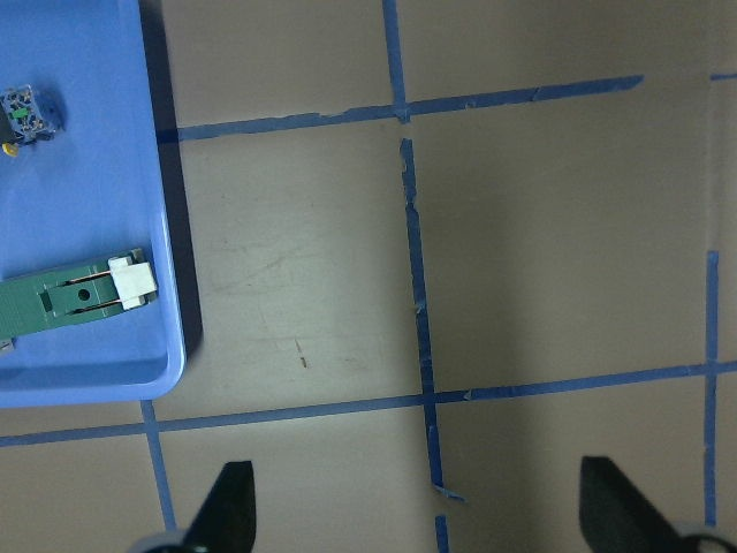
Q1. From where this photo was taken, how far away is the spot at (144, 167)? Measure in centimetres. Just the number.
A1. 39.2

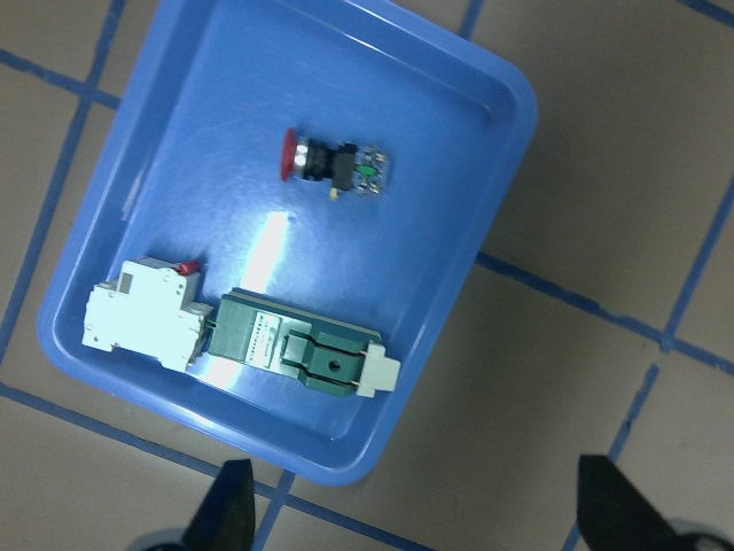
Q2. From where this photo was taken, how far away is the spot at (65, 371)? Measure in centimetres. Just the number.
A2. 35.1

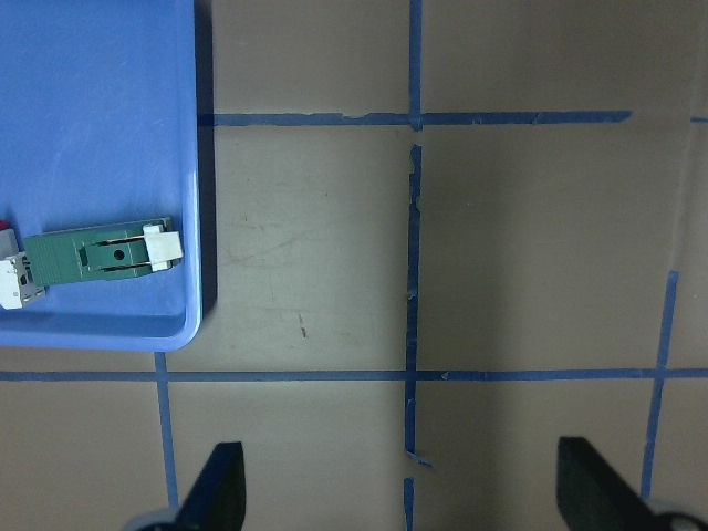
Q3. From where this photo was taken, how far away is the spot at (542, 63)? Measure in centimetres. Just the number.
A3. 42.8

